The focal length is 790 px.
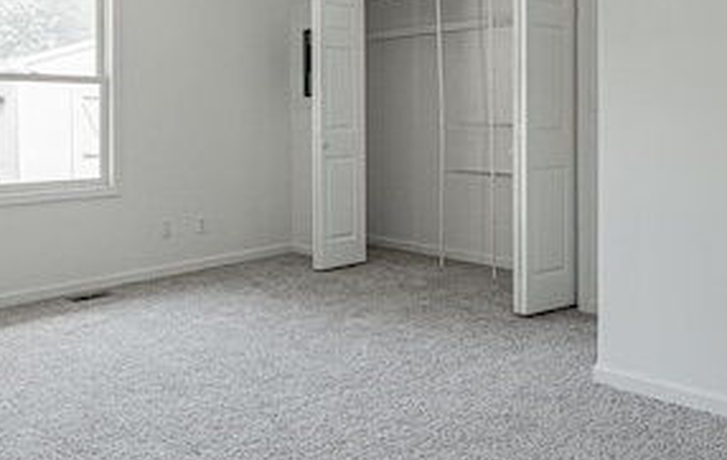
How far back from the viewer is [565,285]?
494 cm

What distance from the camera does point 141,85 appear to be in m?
5.31

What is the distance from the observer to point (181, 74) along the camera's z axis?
5.58 metres

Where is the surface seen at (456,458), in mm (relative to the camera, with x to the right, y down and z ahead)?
(296, 752, 2808)

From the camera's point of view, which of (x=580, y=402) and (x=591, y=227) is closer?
(x=580, y=402)

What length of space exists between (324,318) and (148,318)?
99cm

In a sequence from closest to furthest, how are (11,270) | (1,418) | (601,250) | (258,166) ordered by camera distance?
1. (1,418)
2. (601,250)
3. (11,270)
4. (258,166)

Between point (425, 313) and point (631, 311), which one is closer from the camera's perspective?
point (631, 311)

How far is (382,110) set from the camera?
6.86 m

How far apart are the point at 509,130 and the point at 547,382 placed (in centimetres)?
280

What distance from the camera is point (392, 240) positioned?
6.95 meters

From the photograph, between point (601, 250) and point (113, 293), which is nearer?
point (601, 250)

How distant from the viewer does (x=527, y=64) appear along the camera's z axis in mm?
4544

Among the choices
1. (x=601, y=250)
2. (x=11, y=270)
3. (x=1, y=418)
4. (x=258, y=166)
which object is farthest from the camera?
(x=258, y=166)

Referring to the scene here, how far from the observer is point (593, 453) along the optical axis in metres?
2.89

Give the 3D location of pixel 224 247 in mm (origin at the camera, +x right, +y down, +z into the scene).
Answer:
(-1078, 125, 6058)

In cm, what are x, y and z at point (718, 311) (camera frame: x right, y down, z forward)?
(134, 29, 324)

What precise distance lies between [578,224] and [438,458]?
99.3 inches

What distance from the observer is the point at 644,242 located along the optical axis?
341 cm

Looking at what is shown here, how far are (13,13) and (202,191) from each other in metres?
1.86

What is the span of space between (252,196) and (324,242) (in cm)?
79

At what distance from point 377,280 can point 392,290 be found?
311mm

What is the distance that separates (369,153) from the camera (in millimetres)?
7004
